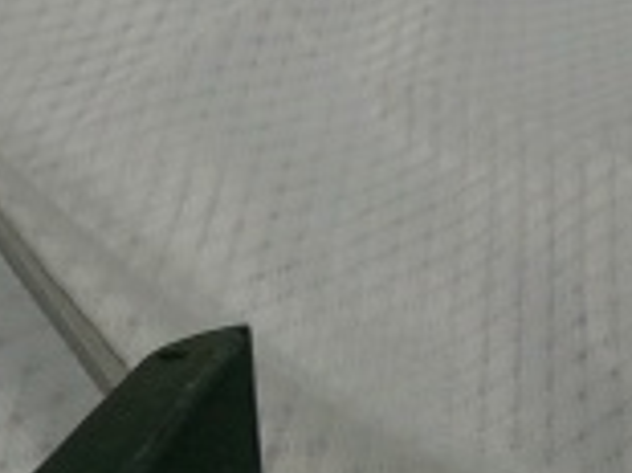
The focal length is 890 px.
[request] Of the two, the spot at <613, 295> and the spot at <258, 75>, which is closest to the camera?
[reply] Looks like the spot at <613, 295>.
[request] How far from the camera would you say the spot at <320, 356> is (m)?
[reply] I'd estimate 0.156m.
[request] Looking at this photo, what's the depth of the spot at <209, 112> (m)?
[reply] Its depth is about 0.193m.
